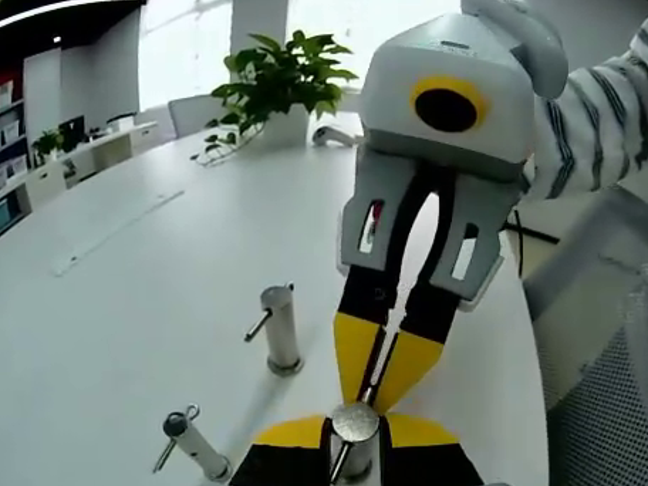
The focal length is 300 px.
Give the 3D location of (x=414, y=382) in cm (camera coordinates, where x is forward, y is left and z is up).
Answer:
(11.6, -3.9, -6.0)

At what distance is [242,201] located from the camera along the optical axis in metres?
0.479

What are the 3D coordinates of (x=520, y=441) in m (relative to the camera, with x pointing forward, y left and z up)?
(0.137, -0.132, -0.129)

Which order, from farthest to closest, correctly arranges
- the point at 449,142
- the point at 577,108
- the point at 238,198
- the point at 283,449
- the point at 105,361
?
1. the point at 238,198
2. the point at 105,361
3. the point at 577,108
4. the point at 449,142
5. the point at 283,449

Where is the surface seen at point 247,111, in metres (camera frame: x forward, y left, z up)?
(0.771, 0.215, 0.371)

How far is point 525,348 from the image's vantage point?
0.688ft

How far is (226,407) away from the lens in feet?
0.566

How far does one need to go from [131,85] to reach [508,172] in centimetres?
494.4

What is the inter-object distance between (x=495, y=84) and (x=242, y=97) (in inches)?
32.60

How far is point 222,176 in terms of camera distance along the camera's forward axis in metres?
0.605

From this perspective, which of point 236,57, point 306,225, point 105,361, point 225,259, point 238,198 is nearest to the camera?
point 105,361

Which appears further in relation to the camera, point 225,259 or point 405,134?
point 225,259

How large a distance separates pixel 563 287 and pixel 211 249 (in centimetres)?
40.7

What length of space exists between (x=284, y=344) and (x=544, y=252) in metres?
2.416

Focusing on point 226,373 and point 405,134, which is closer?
point 405,134

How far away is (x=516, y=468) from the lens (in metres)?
0.121

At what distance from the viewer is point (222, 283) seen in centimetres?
29.0

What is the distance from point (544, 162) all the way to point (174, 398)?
303 millimetres

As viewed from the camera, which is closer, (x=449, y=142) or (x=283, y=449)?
(x=283, y=449)

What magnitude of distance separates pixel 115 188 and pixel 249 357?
669 millimetres

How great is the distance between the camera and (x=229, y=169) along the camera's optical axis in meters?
0.650

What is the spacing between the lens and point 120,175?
0.737 metres

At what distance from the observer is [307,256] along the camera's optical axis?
1.090 ft
